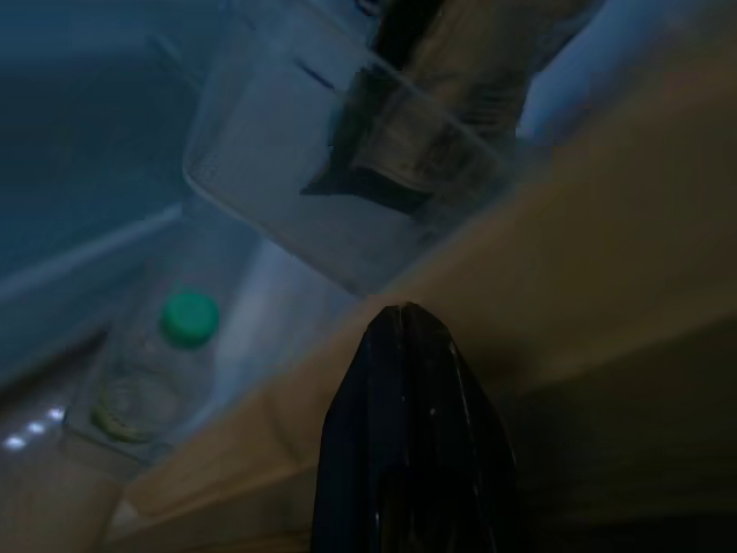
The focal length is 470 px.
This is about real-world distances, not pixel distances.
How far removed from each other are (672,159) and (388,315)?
55 millimetres

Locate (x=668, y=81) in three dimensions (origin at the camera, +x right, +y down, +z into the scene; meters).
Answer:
(0.050, -0.032, 0.077)

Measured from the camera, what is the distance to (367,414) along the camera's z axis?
2.85 inches

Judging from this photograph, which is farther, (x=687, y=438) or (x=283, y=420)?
(x=283, y=420)

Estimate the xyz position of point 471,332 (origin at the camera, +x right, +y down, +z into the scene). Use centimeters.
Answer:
(2.0, 1.1, 9.2)

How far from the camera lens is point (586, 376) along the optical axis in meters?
0.080

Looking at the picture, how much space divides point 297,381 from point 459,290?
0.057 m

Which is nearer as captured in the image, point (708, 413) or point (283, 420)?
point (708, 413)

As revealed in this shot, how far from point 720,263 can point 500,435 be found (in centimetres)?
4.5

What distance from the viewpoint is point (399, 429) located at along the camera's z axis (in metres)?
0.070

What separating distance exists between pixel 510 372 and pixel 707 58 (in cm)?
6.1

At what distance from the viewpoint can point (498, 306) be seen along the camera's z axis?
0.088 metres

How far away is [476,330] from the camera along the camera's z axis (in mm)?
91

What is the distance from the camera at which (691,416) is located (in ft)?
0.248

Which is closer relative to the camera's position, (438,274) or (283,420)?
(438,274)

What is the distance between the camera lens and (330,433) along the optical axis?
0.247ft

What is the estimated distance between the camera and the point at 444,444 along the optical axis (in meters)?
0.069

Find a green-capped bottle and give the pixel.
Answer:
(172, 347)
